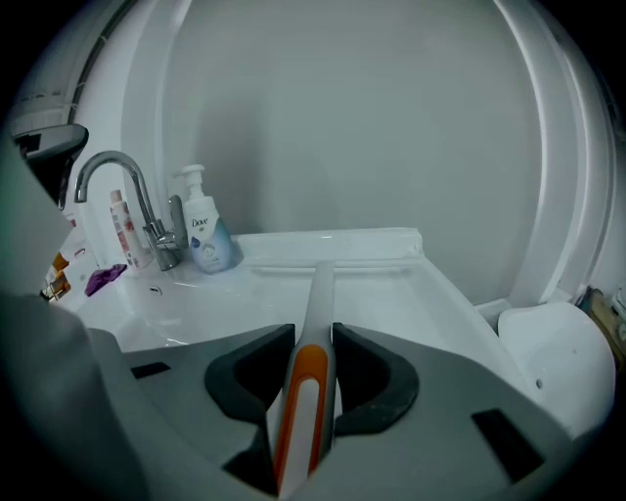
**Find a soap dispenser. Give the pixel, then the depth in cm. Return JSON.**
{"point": [203, 235], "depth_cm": 18.2}

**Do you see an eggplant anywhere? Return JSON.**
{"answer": false}

